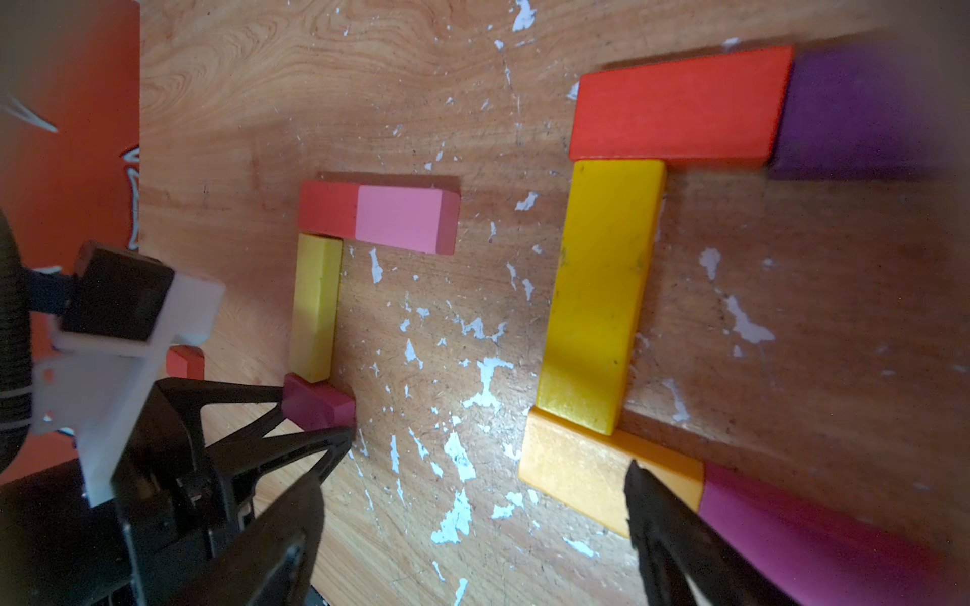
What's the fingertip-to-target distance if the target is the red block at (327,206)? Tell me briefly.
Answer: 0.175 m in a straight line.
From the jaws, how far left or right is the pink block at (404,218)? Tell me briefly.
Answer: Roughly 0.037 m left.
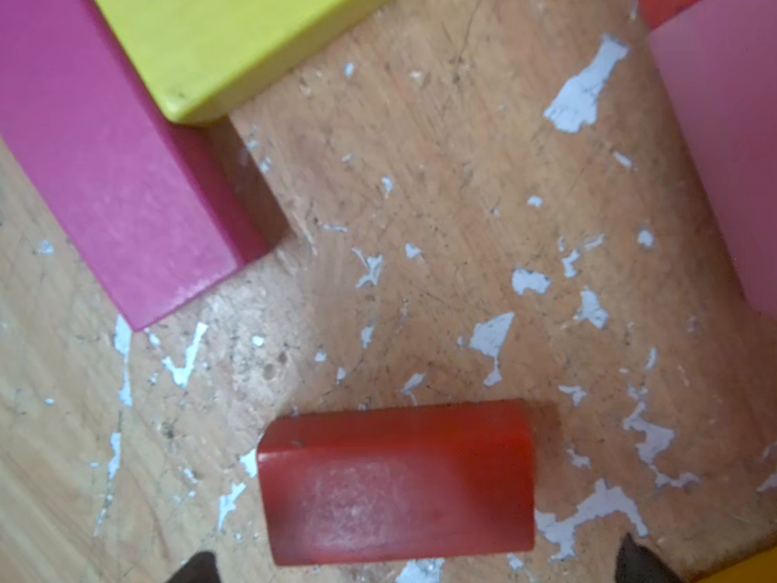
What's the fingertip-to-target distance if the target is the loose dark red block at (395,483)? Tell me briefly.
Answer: 0.018 m in a straight line.
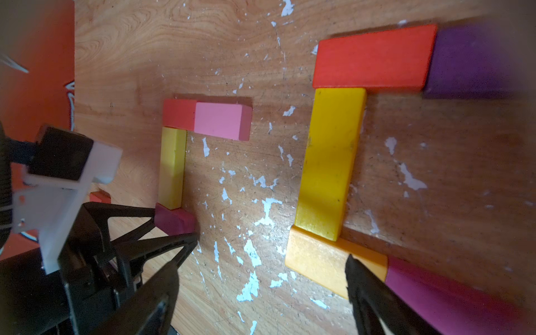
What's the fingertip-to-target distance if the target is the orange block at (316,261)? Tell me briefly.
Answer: 0.049 m in a straight line.
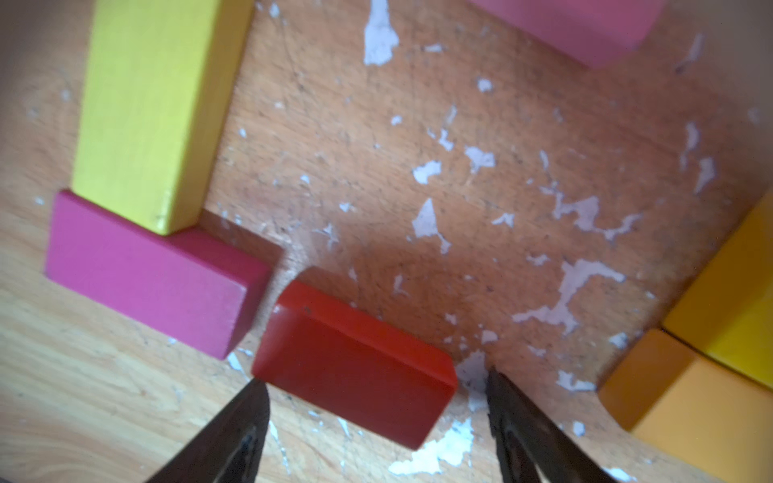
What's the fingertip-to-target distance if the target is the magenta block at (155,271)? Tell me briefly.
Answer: 0.079 m in a straight line.
